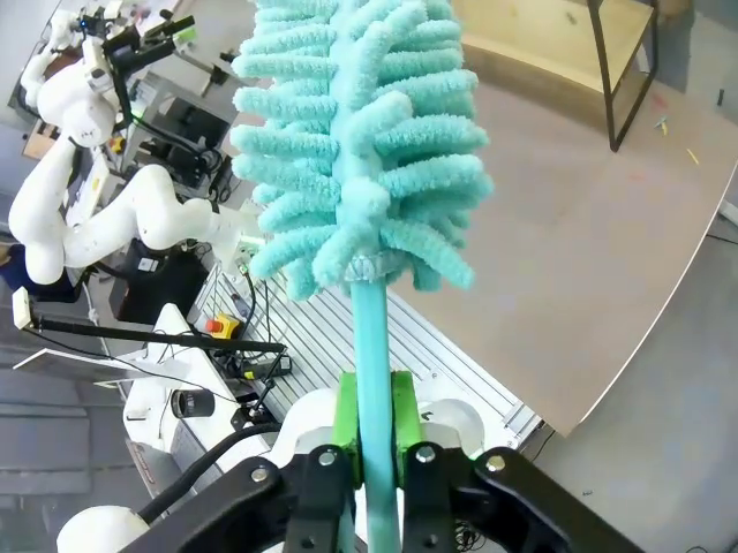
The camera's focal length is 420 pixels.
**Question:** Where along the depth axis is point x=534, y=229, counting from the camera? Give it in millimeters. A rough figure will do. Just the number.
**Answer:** 652

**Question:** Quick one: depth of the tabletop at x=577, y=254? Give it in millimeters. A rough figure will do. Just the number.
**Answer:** 608

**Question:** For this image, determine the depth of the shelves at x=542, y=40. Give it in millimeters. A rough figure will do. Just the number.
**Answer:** 493

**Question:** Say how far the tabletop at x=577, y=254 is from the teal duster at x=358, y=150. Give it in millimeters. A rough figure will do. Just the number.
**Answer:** 603

